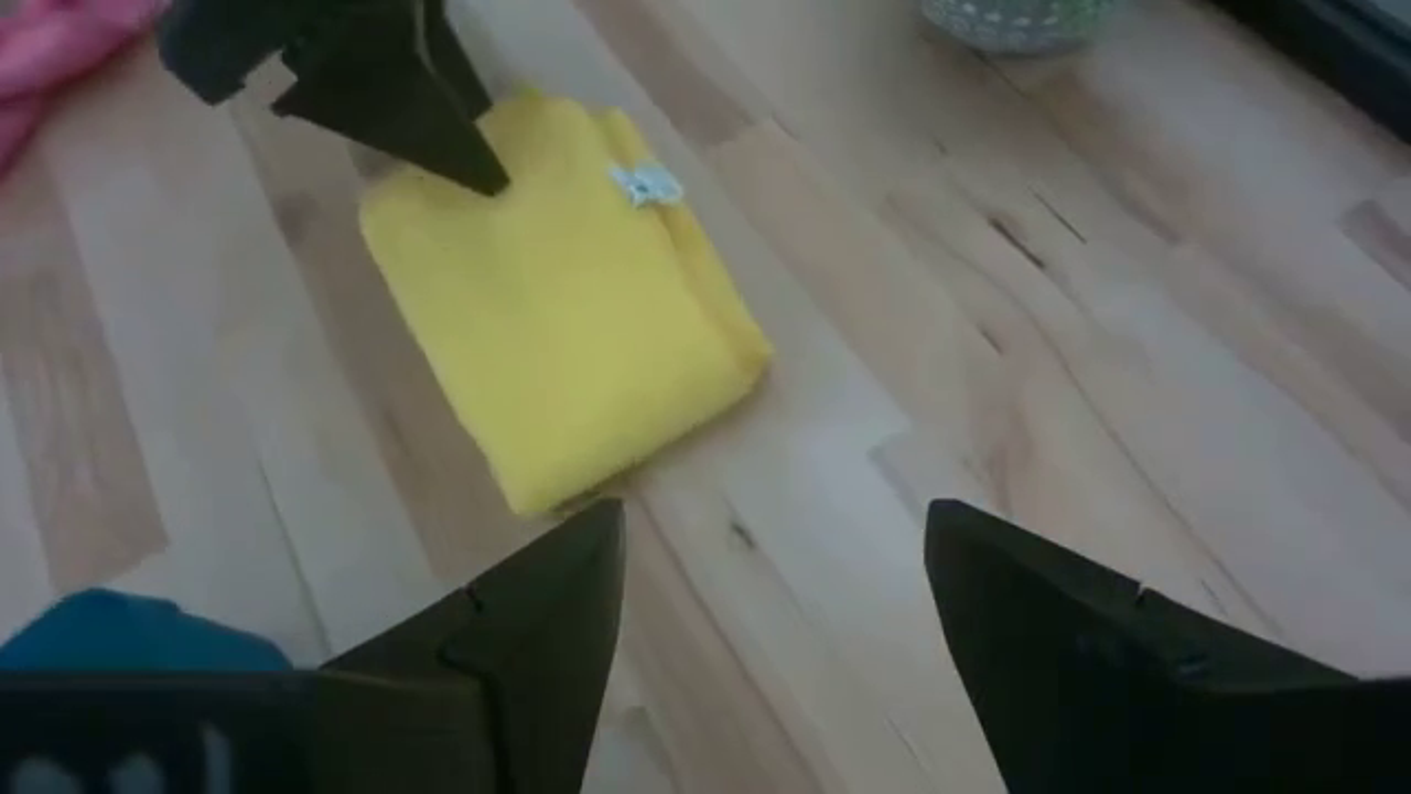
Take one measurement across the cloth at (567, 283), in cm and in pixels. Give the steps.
Physical span: about 11.2 cm
Edge pixels: (430, 364), (688, 212)
Apparent span = sqrt((688 - 430)^2 + (364 - 212)^2) = 299 px
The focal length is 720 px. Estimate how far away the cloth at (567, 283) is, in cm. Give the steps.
Distance = focal length * physical span / apparent span = 720 * 11.2 / 299 = 27.0 cm
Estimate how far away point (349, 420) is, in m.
0.285
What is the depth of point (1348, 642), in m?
0.219
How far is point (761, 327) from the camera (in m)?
0.280
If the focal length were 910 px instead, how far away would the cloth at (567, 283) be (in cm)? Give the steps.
Distance = focal length * physical span / apparent span = 910 * 11.2 / 299 = 34.1 cm
